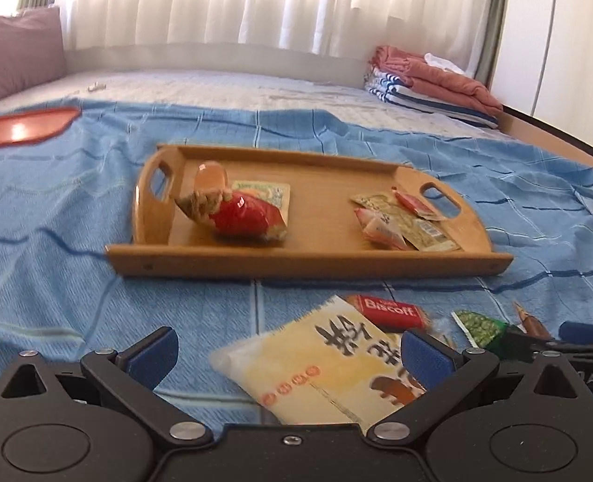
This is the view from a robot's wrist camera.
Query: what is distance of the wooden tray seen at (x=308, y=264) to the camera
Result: roughly 0.261 meters
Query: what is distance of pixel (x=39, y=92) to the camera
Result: roughly 0.933 meters
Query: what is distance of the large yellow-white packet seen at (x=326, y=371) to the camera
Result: roughly 0.163 meters
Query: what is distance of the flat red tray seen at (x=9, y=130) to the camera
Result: roughly 0.506 meters
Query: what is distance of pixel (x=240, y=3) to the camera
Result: roughly 1.300 meters
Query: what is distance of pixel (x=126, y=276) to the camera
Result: roughly 0.235 meters
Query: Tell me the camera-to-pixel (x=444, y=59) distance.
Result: roughly 1.557 meters
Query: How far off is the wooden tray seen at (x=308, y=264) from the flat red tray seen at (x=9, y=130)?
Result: roughly 0.688 meters
